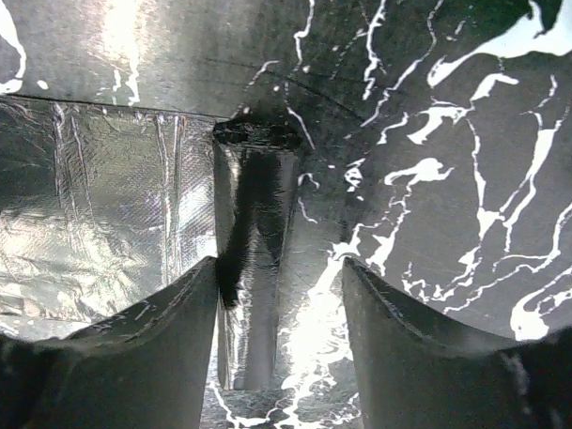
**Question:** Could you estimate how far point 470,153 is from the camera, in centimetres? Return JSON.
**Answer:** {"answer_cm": 13.1}

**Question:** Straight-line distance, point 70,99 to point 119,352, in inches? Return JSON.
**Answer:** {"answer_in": 4.2}

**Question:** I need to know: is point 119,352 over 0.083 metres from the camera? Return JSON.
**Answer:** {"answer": false}

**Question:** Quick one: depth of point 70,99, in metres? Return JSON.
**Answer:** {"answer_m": 0.130}

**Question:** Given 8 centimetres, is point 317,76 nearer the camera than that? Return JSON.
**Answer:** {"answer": false}

